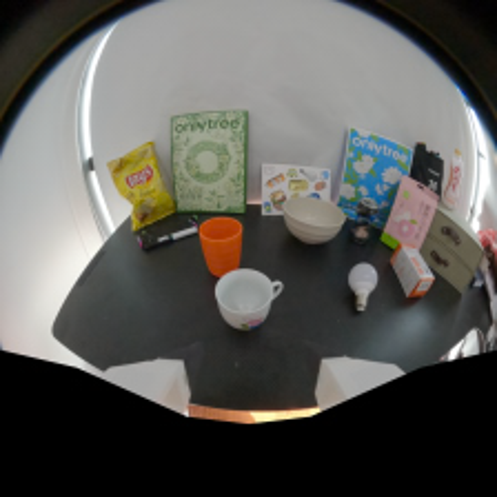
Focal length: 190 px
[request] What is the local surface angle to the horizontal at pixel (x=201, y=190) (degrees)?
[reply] 86 deg
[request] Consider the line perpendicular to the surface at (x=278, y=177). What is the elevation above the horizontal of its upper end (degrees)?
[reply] 16 deg
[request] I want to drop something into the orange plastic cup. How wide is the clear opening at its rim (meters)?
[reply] 0.07 m
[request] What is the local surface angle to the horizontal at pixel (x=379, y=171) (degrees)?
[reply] 89 deg
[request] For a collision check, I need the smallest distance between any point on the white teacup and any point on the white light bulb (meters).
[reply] 0.12 m
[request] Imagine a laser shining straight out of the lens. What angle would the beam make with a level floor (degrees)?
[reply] 38 deg
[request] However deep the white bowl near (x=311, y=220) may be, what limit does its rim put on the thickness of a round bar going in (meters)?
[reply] 0.14 m
